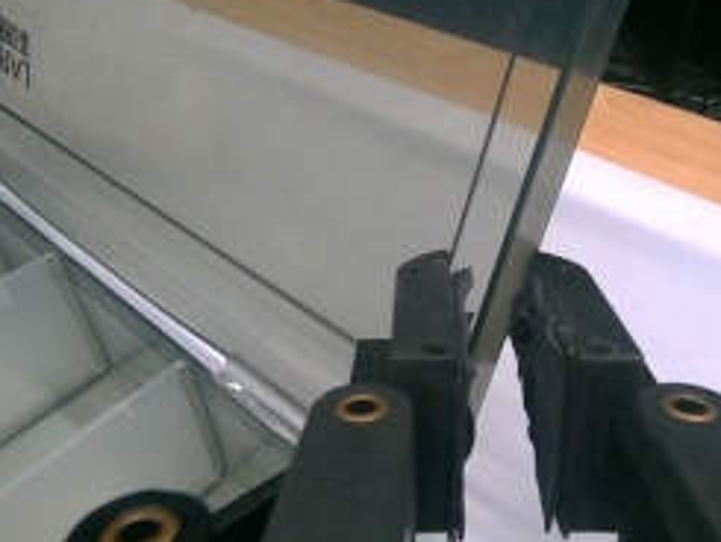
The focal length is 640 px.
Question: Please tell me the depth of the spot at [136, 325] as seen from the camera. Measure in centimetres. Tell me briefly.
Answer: Estimated at 13.6 centimeters.

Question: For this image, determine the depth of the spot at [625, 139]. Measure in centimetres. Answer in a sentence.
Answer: I'd say 29.1 centimeters.

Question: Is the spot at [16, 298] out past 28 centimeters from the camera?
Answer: No

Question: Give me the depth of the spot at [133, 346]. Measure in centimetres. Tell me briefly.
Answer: Approximately 16.2 centimeters.

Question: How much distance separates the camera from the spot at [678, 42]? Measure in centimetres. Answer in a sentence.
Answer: I'd say 129.5 centimeters.

